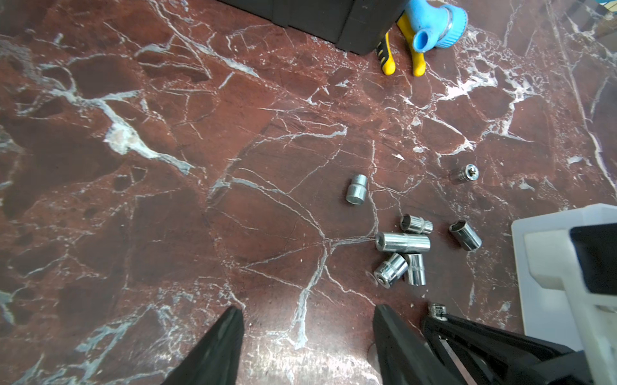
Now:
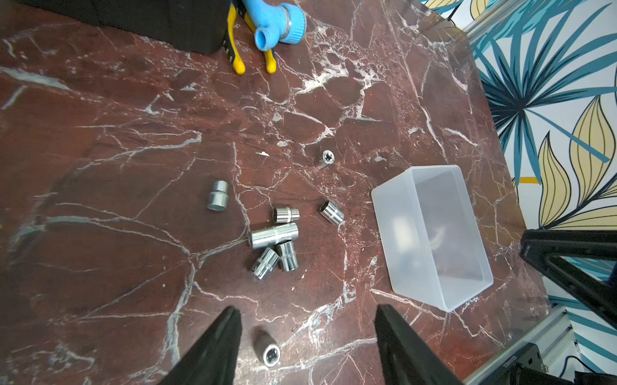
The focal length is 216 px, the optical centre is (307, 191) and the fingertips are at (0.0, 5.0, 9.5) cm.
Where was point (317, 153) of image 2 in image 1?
[454, 166]
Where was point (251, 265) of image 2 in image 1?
[377, 266]
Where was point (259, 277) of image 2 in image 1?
[387, 281]
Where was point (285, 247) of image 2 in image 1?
[413, 259]
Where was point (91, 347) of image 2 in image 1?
[245, 294]
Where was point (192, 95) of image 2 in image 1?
[343, 91]
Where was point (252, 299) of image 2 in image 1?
[371, 301]
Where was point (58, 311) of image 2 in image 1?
[229, 256]
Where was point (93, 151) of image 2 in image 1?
[267, 130]
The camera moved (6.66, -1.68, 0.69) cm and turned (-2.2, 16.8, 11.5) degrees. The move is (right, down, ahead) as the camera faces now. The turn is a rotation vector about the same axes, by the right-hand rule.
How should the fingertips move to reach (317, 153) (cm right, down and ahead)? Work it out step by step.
In image 1: (454, 166)
Lens distortion: small
Without the rotation = (454, 166) rotated by (2.2, -16.8, -11.5) degrees = (369, 142)
Parallax in x = 369 - 317 = 52 px
Pixels from centre = 369 - 307 = 62 px
Depth = (focal length * move right - pixels from centre * move ahead) / parallax = (216 * 6.66 - 62 * 0.69) / 52 = (1438.56 - 42.78) / 52 = 1395.78 / 52 = 26.8 cm
Right of the camera ≈ 1.3 cm
Down from the camera ≈ -4.5 cm
From the fingertips = (right, down, depth) - fingertips = (1.3, -4.5, 26.8) - (0.0, 5.0, 9.5) = (1.3, -9.5, 17.3) cm
If I closed now, would that point be between the fingertips? no
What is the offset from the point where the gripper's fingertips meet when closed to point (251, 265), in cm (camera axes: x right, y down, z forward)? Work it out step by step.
In image 1: (377, 266)
Lens distortion: small
Without the rotation = (377, 266) rotated by (2.2, -16.8, -11.5) degrees = (323, 245)
Parallax in x = 323 - 251 = 72 px
Pixels from centre = 323 - 307 = 16 px
Depth = (focal length * move right - pixels from centre * move ahead) / parallax = (216 * 6.66 - 16 * 0.69) / 72 = (1438.56 - 11.04) / 72 = 1427.52 / 72 = 19.8 cm
Right of the camera ≈ -5.1 cm
Down from the camera ≈ 6.3 cm
From the fingertips = (right, down, depth) - fingertips = (-5.1, 6.3, 19.8) - (0.0, 5.0, 9.5) = (-5.1, 1.3, 10.3) cm
If I closed now, would that point be between the fingertips? no
